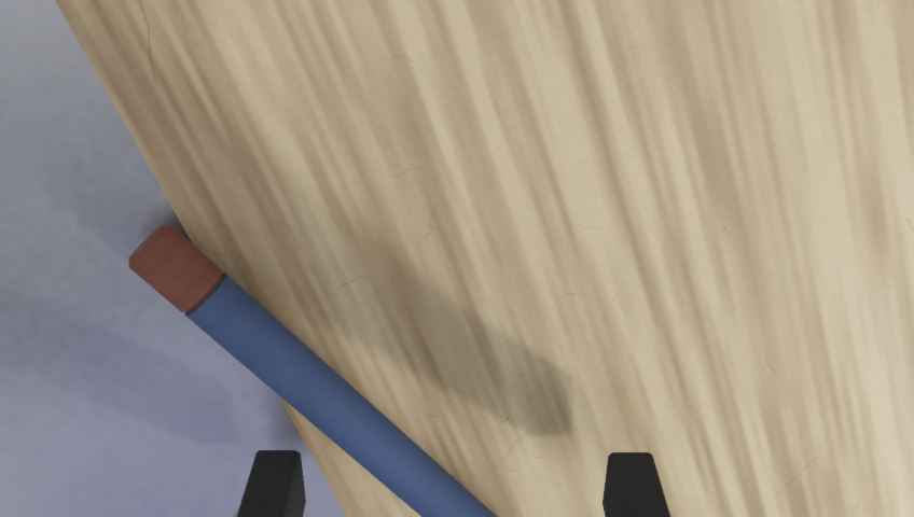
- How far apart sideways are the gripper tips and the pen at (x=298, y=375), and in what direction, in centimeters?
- The horizontal offset in the image from the tool tip to the pen at (x=298, y=375) is 2.9 centimetres left.
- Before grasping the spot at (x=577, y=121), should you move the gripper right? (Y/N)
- Y
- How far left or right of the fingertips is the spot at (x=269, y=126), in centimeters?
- Lining my fingers up with the spot at (x=269, y=126) takes a sideways move of 3.1 centimetres left.
